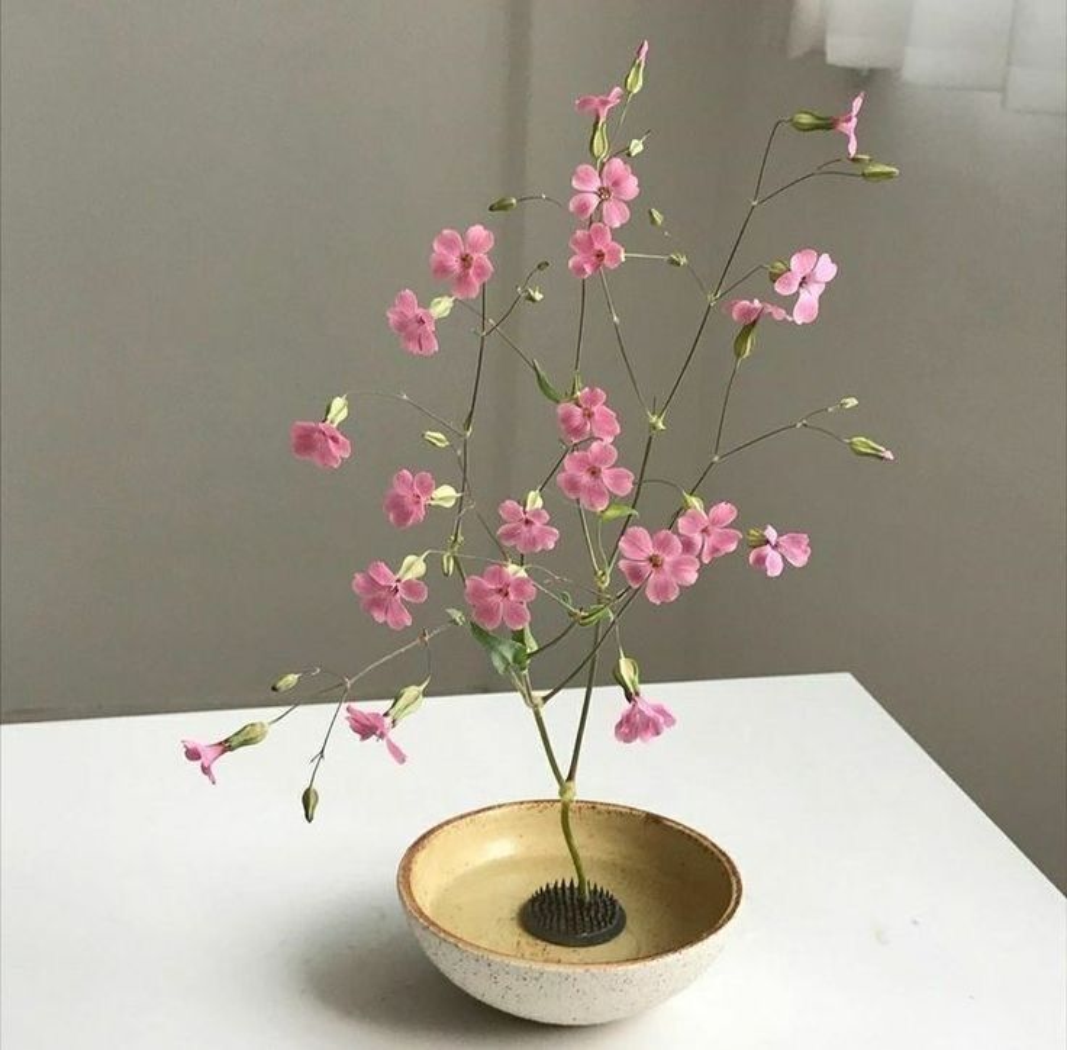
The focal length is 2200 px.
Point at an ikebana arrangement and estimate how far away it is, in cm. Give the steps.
Location: (576, 470)
Edges: (438, 963), (793, 115)
Apparent span = √((793 − 438)² + (963 − 115)²) = 919 px
Real span ≈ 35.4 cm
Distance = focal length × real span ÷ apparent span = 2200 × 35.4 ÷ 919 = 84.7 cm
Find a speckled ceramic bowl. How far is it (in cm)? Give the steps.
Location: (531, 856)
Edges: (400, 899), (731, 914)
Apparent span = √((731 − 400)² + (914 − 899)²) = 331 px
Real span ≈ 14.1 cm
Distance = focal length × real span ÷ apparent span = 2200 × 14.1 ÷ 331 = 93.7 cm
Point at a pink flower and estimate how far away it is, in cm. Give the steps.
Location: (657, 563)
Edges: (622, 535), (690, 586)
Apparent span = √((690 − 622)² + (586 − 535)²) = 85 px
Real span ≈ 3.1 cm
Distance = focal length × real span ÷ apparent span = 2200 × 3.1 ÷ 85 = 80.2 cm
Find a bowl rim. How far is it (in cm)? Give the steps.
Location: (550, 962)
Edges: (396, 883), (741, 886)
Apparent span = √((741 − 396)² + (886 − 883)²) = 345 px
Real span ≈ 14.2 cm
Distance = focal length × real span ÷ apparent span = 2200 × 14.2 ÷ 345 = 90.6 cm
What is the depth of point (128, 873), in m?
1.006
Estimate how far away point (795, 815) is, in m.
1.084
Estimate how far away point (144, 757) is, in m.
1.112
